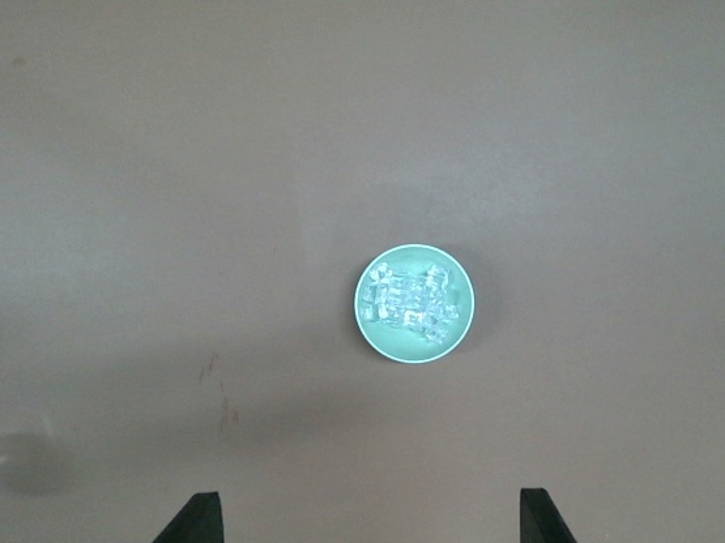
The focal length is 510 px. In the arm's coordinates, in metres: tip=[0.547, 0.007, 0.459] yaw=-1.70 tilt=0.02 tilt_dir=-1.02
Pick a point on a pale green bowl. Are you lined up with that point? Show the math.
Pale green bowl: at (400, 345)
Where the gripper would land: (387, 327)
Offset right in the image ~ 0.015 m
Offset up in the image ~ -0.020 m
Image right, in the arm's axes = (cos(yaw), sin(yaw)) = (cos(-1.70), sin(-1.70)) = (-0.129, -0.992)
Image up, in the arm's axes = (-sin(yaw), cos(yaw)) = (0.992, -0.129)
Move = offset right * image right + offset up * image up = 0.015 * (-0.129, -0.992) + (-0.020) * (0.992, -0.129) = (-0.022, -0.012) m
Target = tip + move = (0.547, 0.007) + (-0.022, -0.012) = (0.525, -0.005) m
Distance to move = sqrt((-0.022)**2 + (-0.012)**2) = 0.025 m
Lined up (within 0.02 m)? 0.025 >= 0.02, so no
